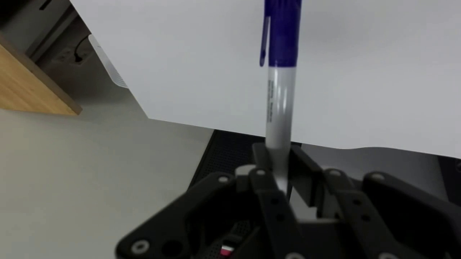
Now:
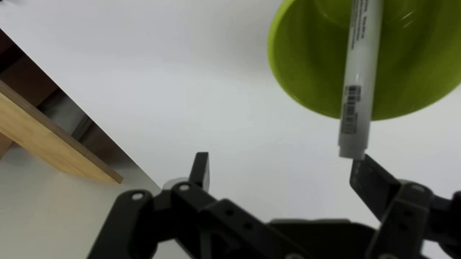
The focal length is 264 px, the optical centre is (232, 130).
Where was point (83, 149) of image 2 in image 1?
[30, 63]
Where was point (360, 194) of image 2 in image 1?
on the gripper
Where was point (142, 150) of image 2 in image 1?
[115, 20]
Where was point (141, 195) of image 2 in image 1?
on the gripper
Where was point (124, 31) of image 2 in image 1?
out of view
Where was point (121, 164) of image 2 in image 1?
[78, 101]
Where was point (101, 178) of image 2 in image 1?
[54, 109]
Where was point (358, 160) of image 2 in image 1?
on the gripper
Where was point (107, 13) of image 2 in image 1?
out of view
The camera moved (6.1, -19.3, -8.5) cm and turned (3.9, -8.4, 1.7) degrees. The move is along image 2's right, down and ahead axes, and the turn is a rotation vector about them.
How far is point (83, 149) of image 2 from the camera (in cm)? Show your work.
Same point in image 1: (30, 63)
Lens distortion: small
Corrected for the turn = (30, 63) rotated by (-3.9, 8.4, -1.7) degrees = (86, 92)
Disparity in y = 92 - 149 = -57 px
Pixels from centre = 92 - 130 = -38 px
Depth = (focal length · move down - pixels from centre · move ahead) / disparity = (264 · (-19.3) - (-38) · (-8.5)) / (-57) = (-5095.2 - 323) / (-57) = -5418.2 / (-57) = 95.1 cm
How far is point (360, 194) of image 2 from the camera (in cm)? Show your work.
Same point in image 1: it moves with the camera, so can't triangulate
Depth ≈ 14.8 cm
